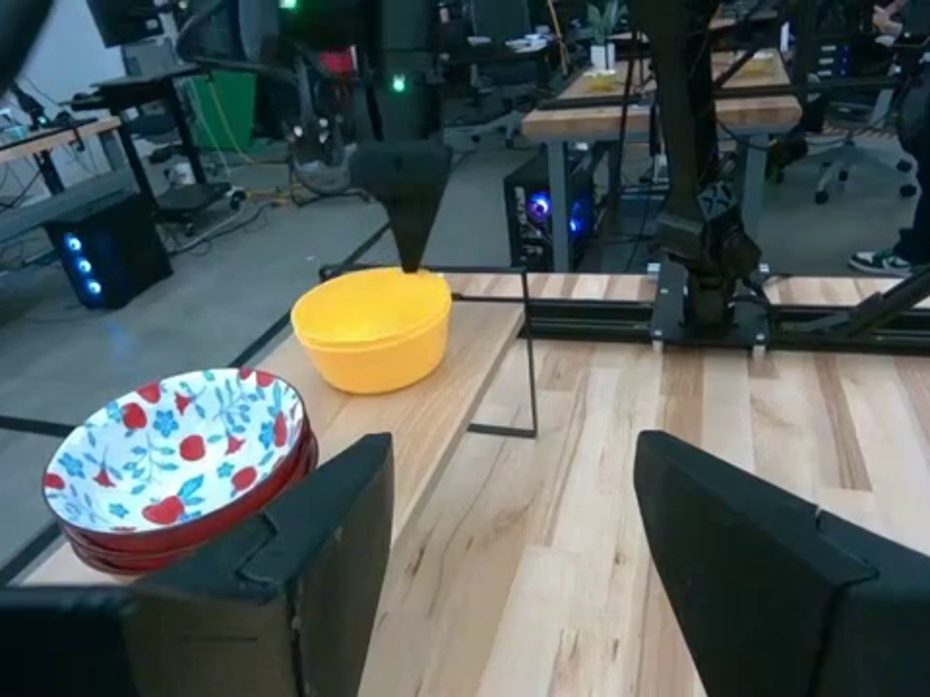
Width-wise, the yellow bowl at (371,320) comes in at 10.6 cm.
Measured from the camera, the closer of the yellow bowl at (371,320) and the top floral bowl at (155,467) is the top floral bowl.
